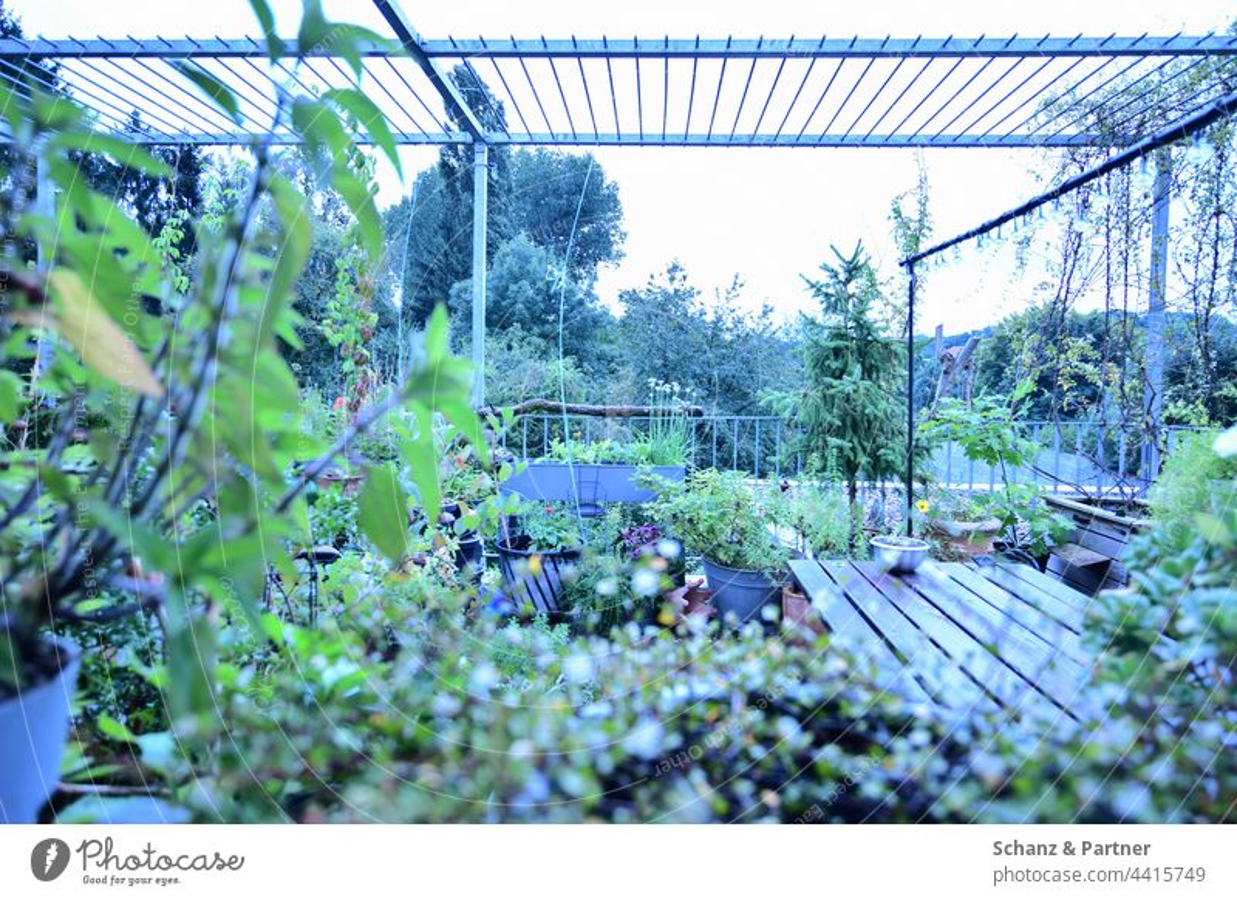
In the comparison between the planter box at (586, 481) and the grey plastic pot at (739, 589), the closer to the camera is the grey plastic pot.
The metal railing at (943, 464) and the planter box at (586, 481) are 1.8 m apart.
The metal railing at (943, 464) sits 3.5 m from the camera.
The distance between the lens and the plastic pot at (535, 574) is 2.6 m.
From the look of it, the point at (98, 611) is 0.9 m from the camera.
The camera depth at the point at (143, 741) is 0.9 m.
